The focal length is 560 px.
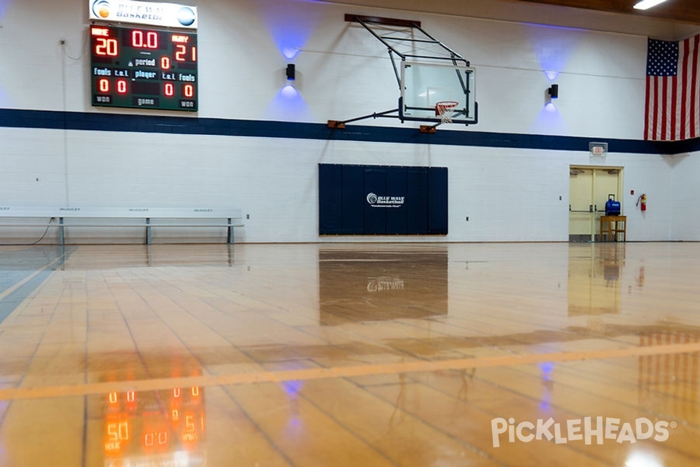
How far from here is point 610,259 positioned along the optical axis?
21.2 ft

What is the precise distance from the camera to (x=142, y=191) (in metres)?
11.9

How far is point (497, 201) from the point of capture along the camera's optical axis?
46.0 feet

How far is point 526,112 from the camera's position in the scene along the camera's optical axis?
14.2 meters

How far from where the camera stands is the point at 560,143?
14.5 metres

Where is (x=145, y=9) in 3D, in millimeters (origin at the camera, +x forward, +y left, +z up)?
(11422, 4141, 4543)

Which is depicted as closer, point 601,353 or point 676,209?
point 601,353

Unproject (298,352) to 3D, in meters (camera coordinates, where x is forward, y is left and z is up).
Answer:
(1.65, 0.15, -0.35)

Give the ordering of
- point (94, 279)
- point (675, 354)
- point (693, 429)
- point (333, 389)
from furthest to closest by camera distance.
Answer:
point (94, 279) > point (675, 354) > point (333, 389) > point (693, 429)

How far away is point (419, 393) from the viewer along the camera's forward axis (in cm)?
123

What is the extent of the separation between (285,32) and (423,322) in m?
11.6

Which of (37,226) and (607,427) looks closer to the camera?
(607,427)

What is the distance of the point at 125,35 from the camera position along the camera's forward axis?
11.3m

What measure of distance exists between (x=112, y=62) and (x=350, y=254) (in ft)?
23.0

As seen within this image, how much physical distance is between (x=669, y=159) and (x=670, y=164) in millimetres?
162

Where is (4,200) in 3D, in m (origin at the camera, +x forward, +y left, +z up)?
(11.09, 6.79, 0.65)

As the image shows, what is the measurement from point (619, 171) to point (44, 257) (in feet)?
45.6

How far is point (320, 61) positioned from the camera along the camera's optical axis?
12.8 metres

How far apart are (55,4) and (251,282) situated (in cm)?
1040

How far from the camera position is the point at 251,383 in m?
1.33

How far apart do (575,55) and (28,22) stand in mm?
12643

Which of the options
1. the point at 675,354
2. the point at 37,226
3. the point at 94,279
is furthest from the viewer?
the point at 37,226

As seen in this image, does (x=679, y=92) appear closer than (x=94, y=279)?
No
